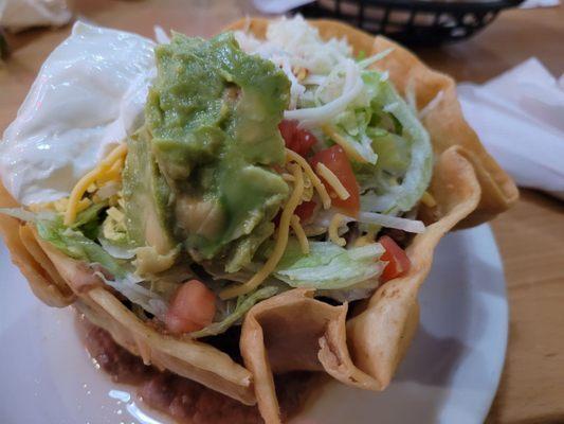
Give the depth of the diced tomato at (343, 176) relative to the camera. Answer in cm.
Estimated at 33.4 centimeters.
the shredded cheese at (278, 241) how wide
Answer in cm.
Looks like 0.4 centimeters.
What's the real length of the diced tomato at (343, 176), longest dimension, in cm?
I'd guess 2.8 centimeters.
